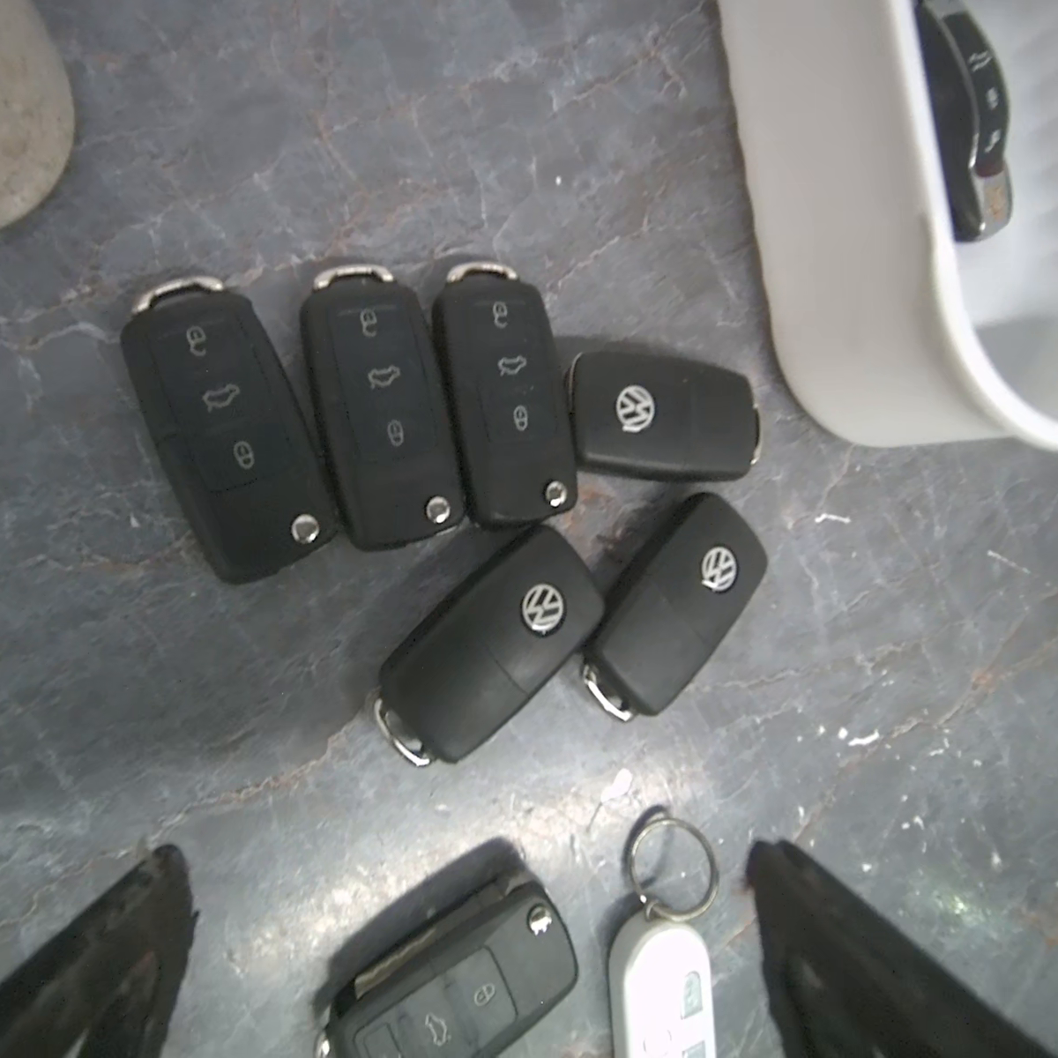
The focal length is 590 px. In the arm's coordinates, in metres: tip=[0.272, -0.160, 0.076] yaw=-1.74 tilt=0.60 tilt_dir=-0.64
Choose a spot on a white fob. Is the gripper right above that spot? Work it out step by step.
White fob: at (662, 979)
Where the gripper would land: (400, 756)
Error right in the image ≈ 0.077 m
Error up in the image ≈ -0.066 m
Image right, in the arm's axes = (cos(yaw), sin(yaw)) = (cos(-1.74), sin(-1.74)) = (-0.168, -0.986)
Image up, in the arm's axes = (-sin(yaw), cos(yaw)) = (0.986, -0.168)
Move = error right × image right + error up × image up = 0.077 × (-0.168, -0.986) + (-0.066) × (0.986, -0.168) = (-0.078, -0.065) m
Goal = tip + move = (0.272, -0.160) + (-0.078, -0.065) = (0.194, -0.225) m
Distance to move = √((-0.078)² + (-0.065)²) = 0.102 m
Lined up (within 0.02 m)? 0.102 ≥ 0.02, so no
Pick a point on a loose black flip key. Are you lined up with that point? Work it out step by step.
Loose black flip key: at (453, 972)
Where the gripper would land: (400, 756)
Error right in the image ≈ 0.013 m
Error up in the image ≈ -0.050 m
Image right, in the arm's axes = (cos(yaw), sin(yaw)) = (cos(-1.74), sin(-1.74)) = (-0.168, -0.986)
Image up, in the arm's axes = (-sin(yaw), cos(yaw)) = (0.986, -0.168)
Move = error right × image right + error up × image up = 0.013 × (-0.168, -0.986) + (-0.050) × (0.986, -0.168) = (-0.051, -0.004) m
Goal = tip + move = (0.272, -0.160) + (-0.051, -0.004) = (0.221, -0.164) m
Distance to move = √((-0.051)² + (-0.004)²) = 0.051 m
Lined up (within 0.02 m)? 0.051 ≥ 0.02, so no
